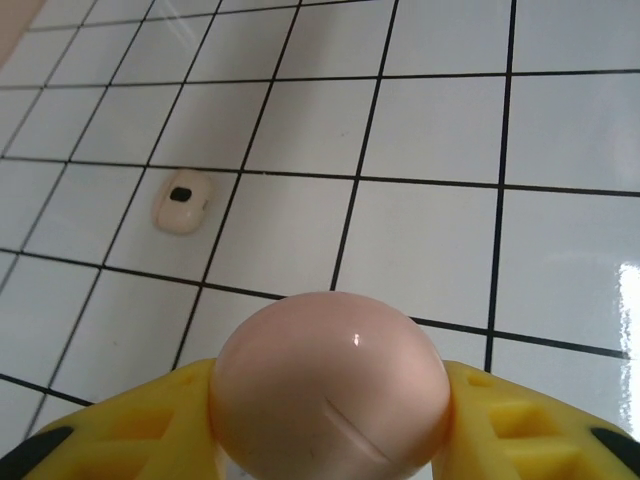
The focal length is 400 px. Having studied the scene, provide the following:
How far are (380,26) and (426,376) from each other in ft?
1.194

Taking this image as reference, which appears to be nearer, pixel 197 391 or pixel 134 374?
pixel 197 391

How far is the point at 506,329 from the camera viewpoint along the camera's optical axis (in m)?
0.230

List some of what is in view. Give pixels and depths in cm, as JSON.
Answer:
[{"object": "rounded pink charging case", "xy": [328, 390], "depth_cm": 6.7}]

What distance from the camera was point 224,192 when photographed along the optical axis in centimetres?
32.6

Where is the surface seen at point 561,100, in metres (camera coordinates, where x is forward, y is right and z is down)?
(0.280, 0.174, -0.101)

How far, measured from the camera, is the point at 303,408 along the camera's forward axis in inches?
2.67

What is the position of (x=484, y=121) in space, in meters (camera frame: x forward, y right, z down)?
(0.289, 0.122, -0.089)

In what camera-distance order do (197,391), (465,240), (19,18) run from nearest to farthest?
(197,391), (465,240), (19,18)

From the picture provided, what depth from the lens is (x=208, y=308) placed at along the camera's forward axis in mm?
287

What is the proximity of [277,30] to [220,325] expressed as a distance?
0.295 metres

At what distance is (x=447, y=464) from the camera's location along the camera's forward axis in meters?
0.071

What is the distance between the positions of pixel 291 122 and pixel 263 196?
0.073 m

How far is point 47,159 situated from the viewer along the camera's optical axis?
406 millimetres

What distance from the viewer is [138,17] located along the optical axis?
0.471 m

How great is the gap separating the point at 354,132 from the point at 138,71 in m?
0.269

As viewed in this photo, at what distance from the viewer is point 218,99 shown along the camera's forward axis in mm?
375

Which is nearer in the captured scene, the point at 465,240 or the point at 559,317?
the point at 559,317
